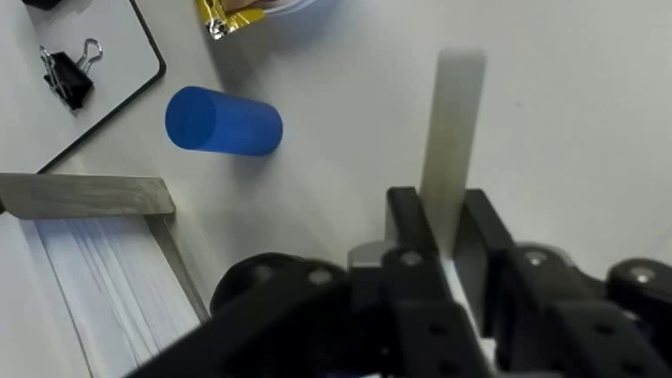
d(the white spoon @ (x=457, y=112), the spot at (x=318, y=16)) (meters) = 0.200
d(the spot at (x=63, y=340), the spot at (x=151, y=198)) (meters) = 0.097
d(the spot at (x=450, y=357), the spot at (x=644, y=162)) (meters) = 0.213
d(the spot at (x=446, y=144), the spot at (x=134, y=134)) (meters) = 0.277
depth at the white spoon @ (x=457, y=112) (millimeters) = 157
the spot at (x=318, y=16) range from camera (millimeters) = 339
